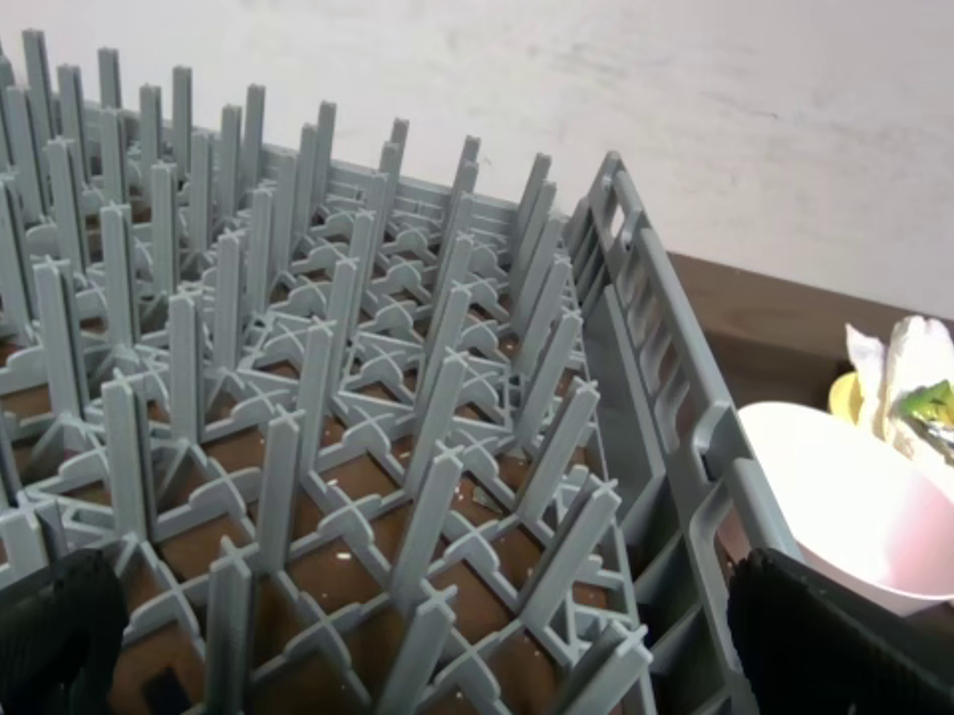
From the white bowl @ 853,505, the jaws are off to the left as seen in the photo.
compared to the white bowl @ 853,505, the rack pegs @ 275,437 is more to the left in this shot.
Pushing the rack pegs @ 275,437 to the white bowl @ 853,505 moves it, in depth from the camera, farther
